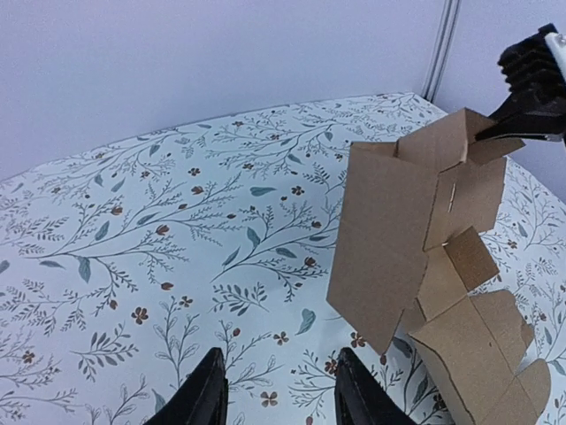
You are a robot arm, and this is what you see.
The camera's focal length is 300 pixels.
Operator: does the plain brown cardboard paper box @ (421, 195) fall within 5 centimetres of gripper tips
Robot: No
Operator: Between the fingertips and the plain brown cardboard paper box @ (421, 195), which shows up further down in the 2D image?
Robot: The fingertips
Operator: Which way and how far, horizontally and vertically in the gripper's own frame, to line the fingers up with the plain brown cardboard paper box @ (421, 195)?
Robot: Right: 6.8 centimetres; up: 3.5 centimetres
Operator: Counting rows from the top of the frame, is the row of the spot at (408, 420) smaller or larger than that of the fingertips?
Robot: Larger
